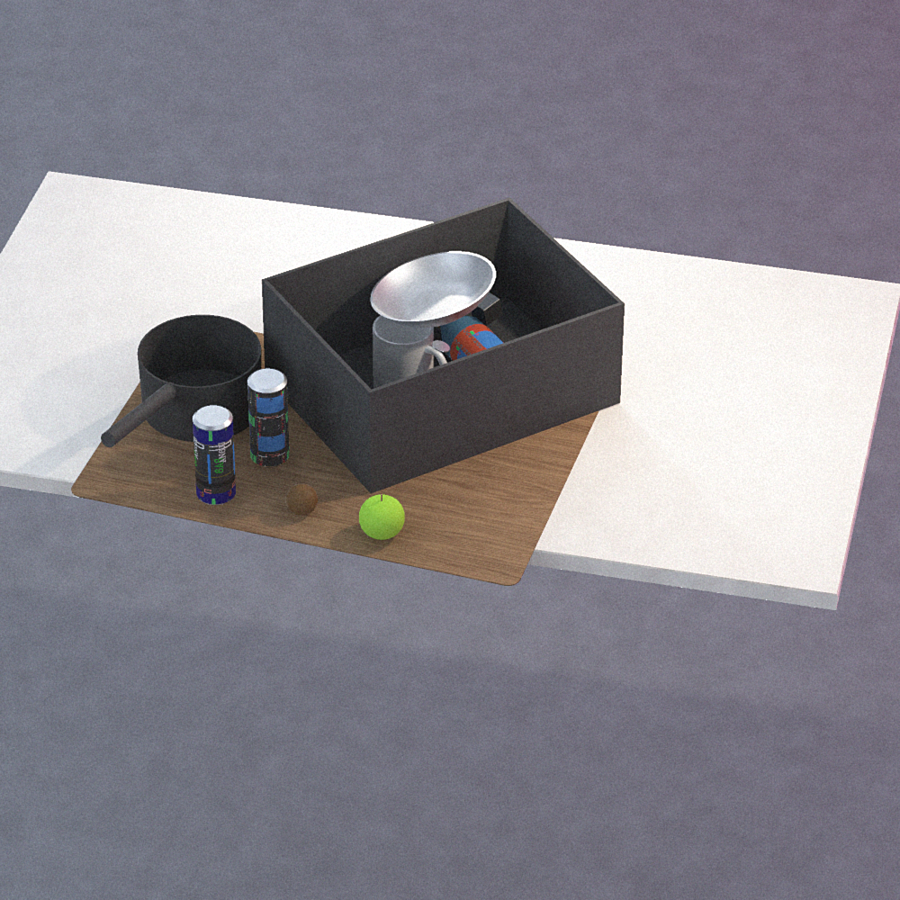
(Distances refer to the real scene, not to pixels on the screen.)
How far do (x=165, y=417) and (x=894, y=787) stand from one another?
136.9 centimetres

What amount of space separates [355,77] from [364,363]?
2.194 m

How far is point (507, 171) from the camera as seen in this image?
21.793ft

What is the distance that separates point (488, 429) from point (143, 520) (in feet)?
4.253

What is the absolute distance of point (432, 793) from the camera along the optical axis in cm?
526.8

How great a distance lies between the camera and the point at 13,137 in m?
6.730

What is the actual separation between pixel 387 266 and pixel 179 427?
382 mm

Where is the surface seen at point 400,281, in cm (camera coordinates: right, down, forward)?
(-7.0, -23.6, 476.7)

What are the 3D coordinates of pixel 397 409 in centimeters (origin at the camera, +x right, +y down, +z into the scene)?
(-7.0, -5.4, 452.2)

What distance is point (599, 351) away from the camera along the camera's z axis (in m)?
4.667

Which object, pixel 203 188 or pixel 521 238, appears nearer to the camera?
pixel 521 238

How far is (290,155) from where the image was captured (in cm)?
668.4

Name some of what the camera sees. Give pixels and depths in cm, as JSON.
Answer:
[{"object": "bowl", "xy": [433, 289], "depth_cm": 476.5}]

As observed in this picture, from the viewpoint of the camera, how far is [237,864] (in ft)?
16.877

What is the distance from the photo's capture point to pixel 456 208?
6540mm

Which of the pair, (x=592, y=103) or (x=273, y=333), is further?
(x=592, y=103)

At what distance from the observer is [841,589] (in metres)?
5.657

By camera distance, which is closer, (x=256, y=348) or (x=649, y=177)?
(x=256, y=348)
